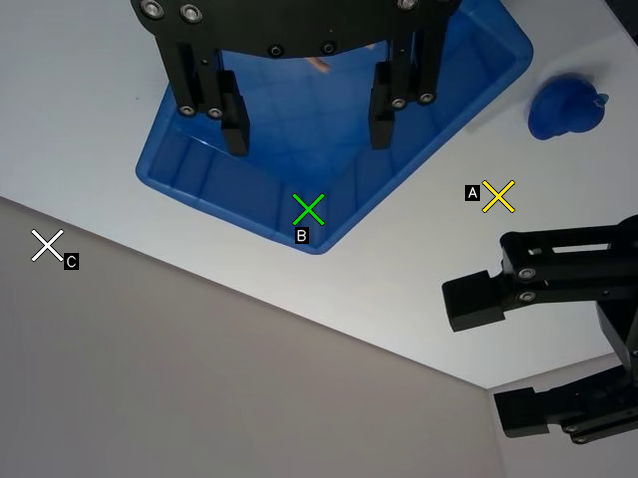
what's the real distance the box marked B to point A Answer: 20.0 centimetres
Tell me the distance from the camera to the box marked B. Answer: 39.2 centimetres
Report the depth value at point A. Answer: 40.9 centimetres
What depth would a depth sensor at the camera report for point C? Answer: 44.5 centimetres
